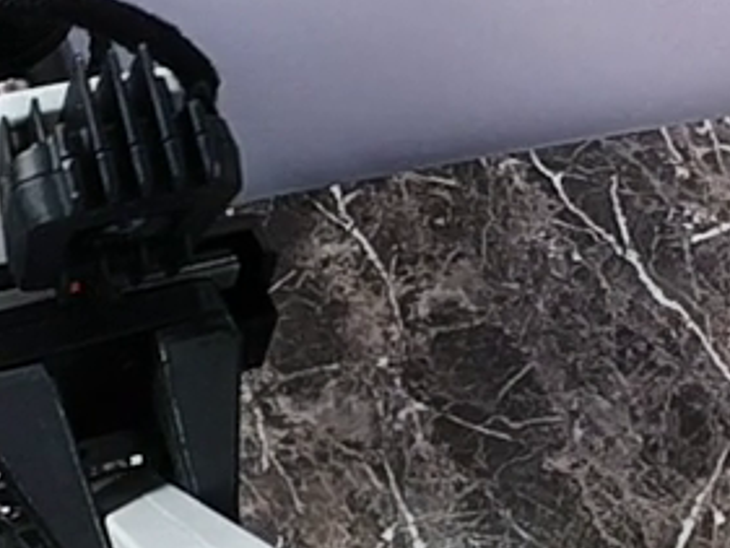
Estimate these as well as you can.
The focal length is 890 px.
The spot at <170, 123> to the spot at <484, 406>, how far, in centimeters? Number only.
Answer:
43
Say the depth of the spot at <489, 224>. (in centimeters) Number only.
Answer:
65
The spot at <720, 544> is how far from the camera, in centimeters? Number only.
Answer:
45
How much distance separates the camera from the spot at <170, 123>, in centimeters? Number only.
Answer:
13
